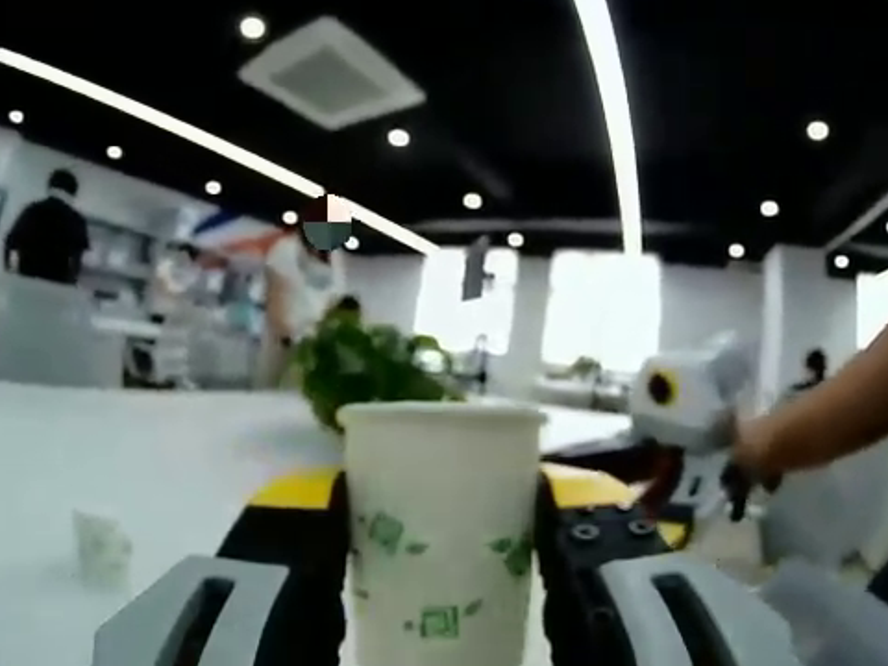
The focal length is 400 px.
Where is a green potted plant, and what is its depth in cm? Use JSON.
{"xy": [350, 363], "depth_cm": 69.8}
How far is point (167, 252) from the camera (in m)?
4.411
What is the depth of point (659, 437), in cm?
24.6
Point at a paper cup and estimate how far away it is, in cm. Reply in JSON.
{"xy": [441, 474], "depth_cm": 9.3}
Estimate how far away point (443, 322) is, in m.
6.254
